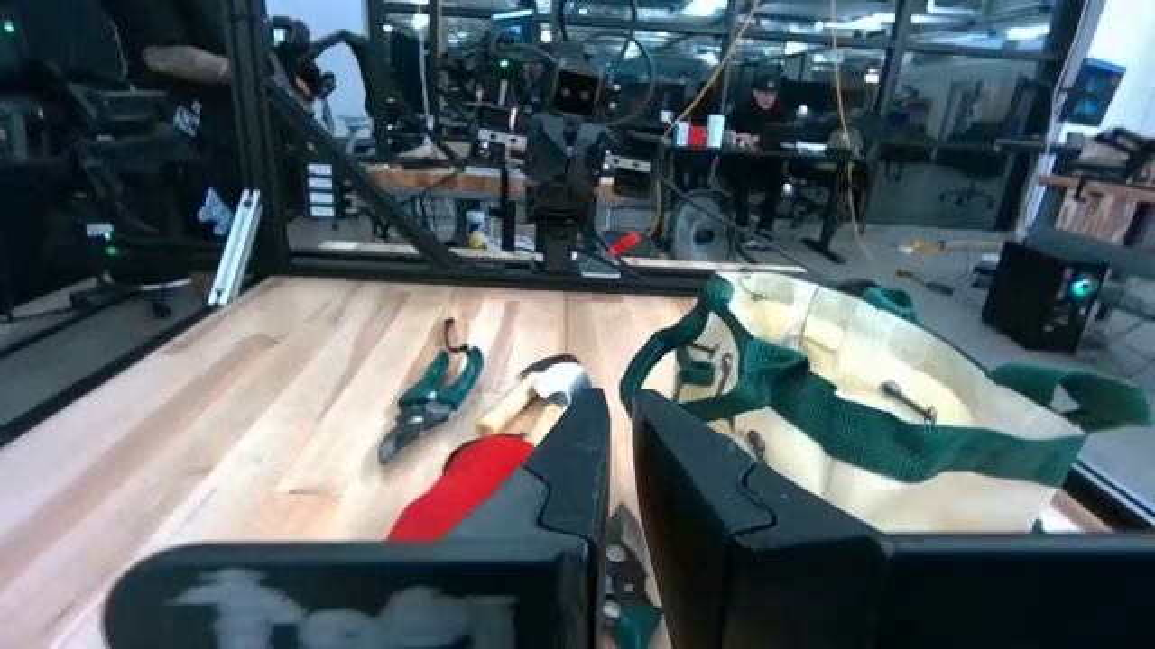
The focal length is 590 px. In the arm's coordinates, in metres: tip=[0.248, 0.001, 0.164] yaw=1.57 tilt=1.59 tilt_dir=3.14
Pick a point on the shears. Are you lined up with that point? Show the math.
Shears: at (430, 397)
Going straight down, the gripper lands: below the image
Offset right in the image: about -0.117 m
Offset up in the image: about 0.311 m
Image right, in the arm's axes = (cos(yaw), sin(yaw)) = (cos(1.57), sin(1.57)) = (0.001, 1.000)
Image up, in the arm's axes = (-sin(yaw), cos(yaw)) = (-1.000, 0.001)
Move = offset right * image right + offset up * image up = -0.117 * (0.001, 1.000) + 0.311 * (-1.000, 0.001) = (-0.311, -0.117) m
New position = tip + move = (0.248, 0.001) + (-0.311, -0.117) = (-0.063, -0.116) m
Length of the move = sqrt((-0.311)^2 + (-0.117)^2) = 0.332 m
Lined up (within 0.02 m)? 0.332 >= 0.02, so no
